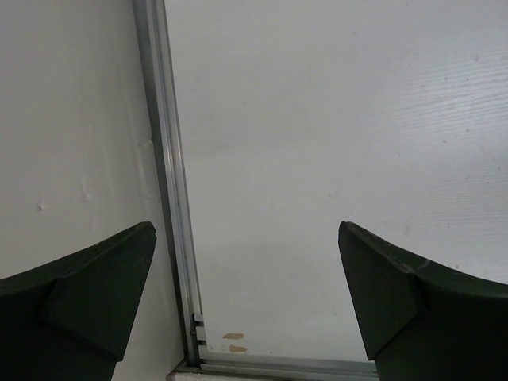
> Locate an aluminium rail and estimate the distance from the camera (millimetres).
(171, 198), 486 mm
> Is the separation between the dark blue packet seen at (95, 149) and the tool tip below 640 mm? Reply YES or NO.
not visible
